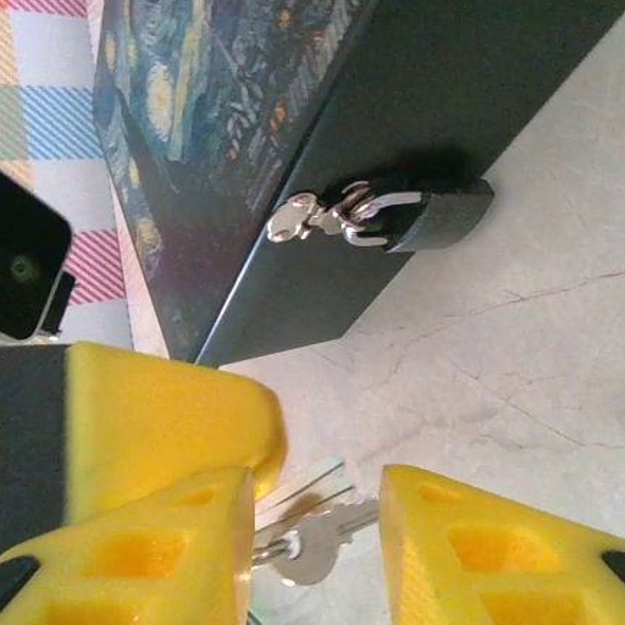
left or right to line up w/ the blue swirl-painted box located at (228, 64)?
Left.
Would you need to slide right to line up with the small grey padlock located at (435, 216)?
Yes.
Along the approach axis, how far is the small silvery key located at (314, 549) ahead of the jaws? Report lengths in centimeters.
About 0.8 cm.
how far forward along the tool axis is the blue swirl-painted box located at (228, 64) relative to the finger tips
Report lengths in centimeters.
About 11.7 cm.
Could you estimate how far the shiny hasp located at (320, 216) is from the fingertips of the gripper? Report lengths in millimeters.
About 96 mm.
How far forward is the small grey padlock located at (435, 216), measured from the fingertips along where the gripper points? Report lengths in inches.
About 4.3 in.
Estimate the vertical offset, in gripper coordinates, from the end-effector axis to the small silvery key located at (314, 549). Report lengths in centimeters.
2.3 cm down.
